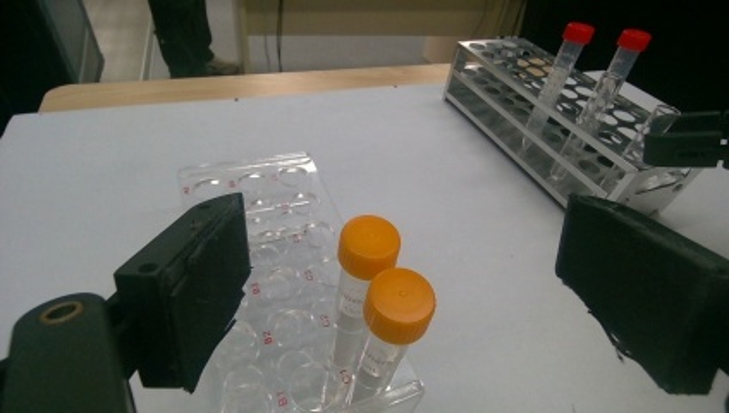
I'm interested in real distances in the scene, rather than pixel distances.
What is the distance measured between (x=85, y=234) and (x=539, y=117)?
38.6cm

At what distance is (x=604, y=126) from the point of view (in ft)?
1.032

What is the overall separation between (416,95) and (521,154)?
0.165 m

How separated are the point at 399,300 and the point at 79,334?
7.6 centimetres

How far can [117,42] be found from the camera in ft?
6.759

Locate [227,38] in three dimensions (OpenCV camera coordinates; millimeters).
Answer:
(-841, -1034, 2284)

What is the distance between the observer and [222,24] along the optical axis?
2.431 metres

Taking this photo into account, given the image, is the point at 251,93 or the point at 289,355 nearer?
the point at 289,355

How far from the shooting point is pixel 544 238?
0.312m

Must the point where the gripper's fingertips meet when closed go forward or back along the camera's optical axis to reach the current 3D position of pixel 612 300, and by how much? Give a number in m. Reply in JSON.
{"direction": "back", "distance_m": 0.029}

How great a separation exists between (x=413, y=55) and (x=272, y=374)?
2.468 meters

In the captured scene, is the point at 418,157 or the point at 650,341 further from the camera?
the point at 418,157

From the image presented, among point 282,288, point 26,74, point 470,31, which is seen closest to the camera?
point 282,288

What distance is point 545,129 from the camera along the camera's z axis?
1.142ft

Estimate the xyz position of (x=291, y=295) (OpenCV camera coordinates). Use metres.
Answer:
(-0.033, 0.039, 0.166)

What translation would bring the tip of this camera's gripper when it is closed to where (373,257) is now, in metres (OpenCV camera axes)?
(-0.007, 0.014, 0.010)

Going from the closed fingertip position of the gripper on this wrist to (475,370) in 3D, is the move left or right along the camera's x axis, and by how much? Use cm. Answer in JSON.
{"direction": "right", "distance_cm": 5.6}

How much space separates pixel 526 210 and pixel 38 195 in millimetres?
397

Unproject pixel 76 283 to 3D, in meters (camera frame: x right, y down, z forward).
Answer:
(-0.181, 0.048, 0.232)

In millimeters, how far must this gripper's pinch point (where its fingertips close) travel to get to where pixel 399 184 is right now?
231

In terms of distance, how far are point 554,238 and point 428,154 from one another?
5.60 inches

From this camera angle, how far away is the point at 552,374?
0.226m

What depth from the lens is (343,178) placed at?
0.338 meters

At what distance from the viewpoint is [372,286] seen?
11.3 centimetres

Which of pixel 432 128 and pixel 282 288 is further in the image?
pixel 432 128

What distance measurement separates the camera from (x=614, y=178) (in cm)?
28.9

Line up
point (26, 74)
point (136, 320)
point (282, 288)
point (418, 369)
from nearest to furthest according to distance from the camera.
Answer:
point (136, 320), point (282, 288), point (418, 369), point (26, 74)
